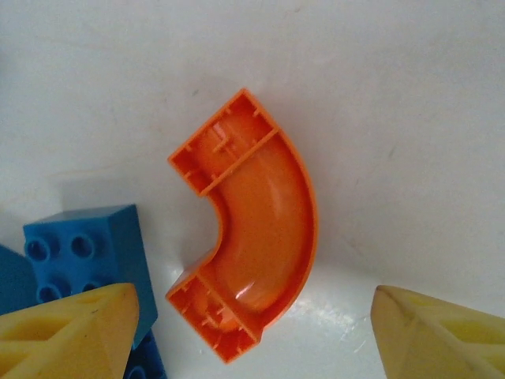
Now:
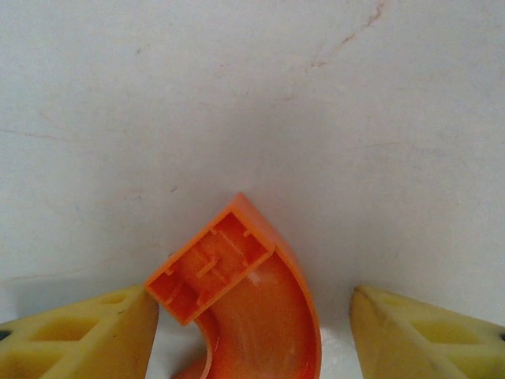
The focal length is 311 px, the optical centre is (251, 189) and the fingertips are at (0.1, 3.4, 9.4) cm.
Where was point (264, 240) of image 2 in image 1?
[271, 120]
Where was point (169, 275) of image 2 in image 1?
[188, 151]
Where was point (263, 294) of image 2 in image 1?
[269, 177]
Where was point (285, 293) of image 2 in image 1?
[288, 183]
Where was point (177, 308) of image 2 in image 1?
[195, 181]
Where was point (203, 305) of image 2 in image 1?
[217, 179]
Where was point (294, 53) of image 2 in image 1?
out of view
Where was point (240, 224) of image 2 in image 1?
[250, 105]
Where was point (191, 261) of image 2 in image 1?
[208, 141]
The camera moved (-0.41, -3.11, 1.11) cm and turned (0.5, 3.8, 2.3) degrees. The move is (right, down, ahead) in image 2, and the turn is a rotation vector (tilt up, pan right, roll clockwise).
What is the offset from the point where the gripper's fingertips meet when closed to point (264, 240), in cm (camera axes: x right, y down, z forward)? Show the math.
In image 1: (271, 120)
Lens distortion: small
Without the rotation = (271, 120) rotated by (-0.5, -3.8, -2.3) degrees = (248, 123)
Parallax in y = 123 − 240 = -117 px
Pixels from centre = 123 − 189 = -66 px
Depth = (focal length × move down − pixels from centre × move ahead) ÷ parallax = (311 × (-3.11) − (-66) × 1.11) ÷ (-117) = (-967.21 − (-73.26)) ÷ (-117) = -893.95 ÷ (-117) = 7.6 cm
Right of the camera = (x − centre x) × depth ÷ focal length = (264 − 251) × 7.6 ÷ 311 = 0.3 cm
Down from the camera = (y − centre y) × depth ÷ focal length = (240 − 189) × 7.6 ÷ 311 = 1.2 cm
From the fingertips = (right, down, depth) − fingertips = (0.3, 1.2, 7.6) − (0.1, 3.4, 9.4) = (0.2, -2.2, -1.8) cm
Would closing now pinch that exact spot? no
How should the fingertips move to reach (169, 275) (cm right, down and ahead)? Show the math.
In image 1: (188, 151)
Lens distortion: small
Without the rotation = (188, 151) rotated by (-0.5, -3.8, -2.3) degrees = (165, 156)
Parallax in y = 156 − 275 = -119 px
Pixels from centre = 156 − 189 = -33 px
Depth = (focal length × move down − pixels from centre × move ahead) ÷ parallax = (311 × (-3.11) − (-33) × 1.11) ÷ (-119) = (-967.21 − (-36.63)) ÷ (-119) = -930.58 ÷ (-119) = 7.8 cm
Right of the camera = (x − centre x) × depth ÷ focal length = (169 − 251) × 7.8 ÷ 311 = -2.1 cm
Down from the camera = (y − centre y) × depth ÷ focal length = (275 − 189) × 7.8 ÷ 311 = 2.2 cm
From the fingertips = (right, down, depth) − fingertips = (-2.1, 2.2, 7.8) − (0.1, 3.4, 9.4) = (-2.2, -1.2, -1.6) cm
Would closing now pinch that exact spot? maybe
